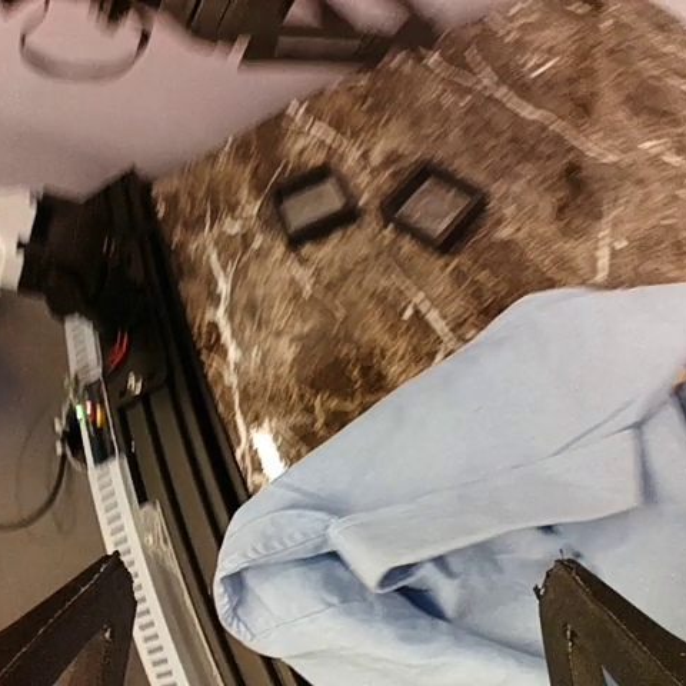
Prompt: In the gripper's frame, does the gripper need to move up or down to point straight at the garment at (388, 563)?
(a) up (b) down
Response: (b) down

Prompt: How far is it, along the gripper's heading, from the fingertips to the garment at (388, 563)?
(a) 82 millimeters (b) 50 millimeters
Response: (a) 82 millimeters

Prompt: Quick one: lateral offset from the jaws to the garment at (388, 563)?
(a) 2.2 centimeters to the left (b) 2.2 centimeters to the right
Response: (b) 2.2 centimeters to the right

